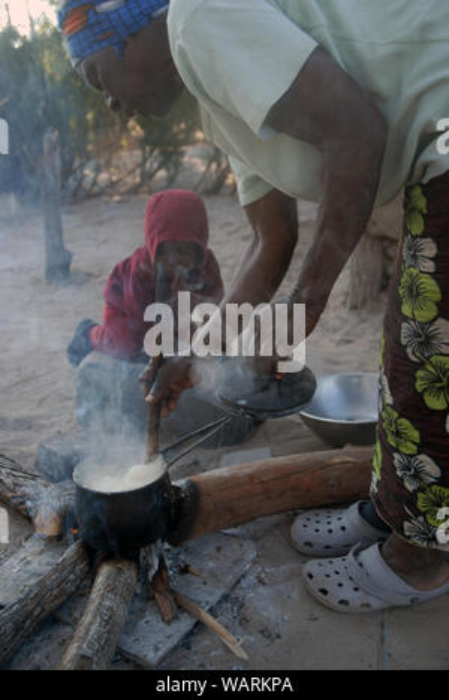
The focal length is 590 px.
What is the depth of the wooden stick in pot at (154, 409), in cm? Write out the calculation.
Opposite edges: (155, 358), (152, 460)
Actual span ~ 36.7 cm
Span in pixels = sqrt((155 - 152)**2 + (460 - 358)**2) = 102 px
Distance from the camera = focal length * actual span / span in pixels = 590 * 36.7 / 102 = 212.3 cm
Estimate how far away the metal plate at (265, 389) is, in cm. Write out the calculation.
Opposite edges: (217, 385), (314, 394)
Actual span ~ 28.1 cm
Span in pixels = sqrt((314 - 217)**2 + (394 - 385)**2) = 97 px
Distance from the camera = focal length * actual span / span in pixels = 590 * 28.1 / 97 = 170.9 cm
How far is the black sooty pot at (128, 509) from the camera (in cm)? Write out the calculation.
Opposite edges: (75, 514), (170, 514)
Actual span ~ 30.1 cm
Span in pixels = 170 - 75 = 95 px
Distance from the camera = focal length * actual span / span in pixels = 590 * 30.1 / 95 = 186.9 cm
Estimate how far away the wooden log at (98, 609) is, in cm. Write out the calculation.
Opposite edges: (127, 562), (82, 669)
Actual span ~ 33.7 cm
Span in pixels = sqrt((127 - 82)**2 + (669 - 562)**2) = 116 px
Distance from the camera = focal length * actual span / span in pixels = 590 * 33.7 / 116 = 171.4 cm
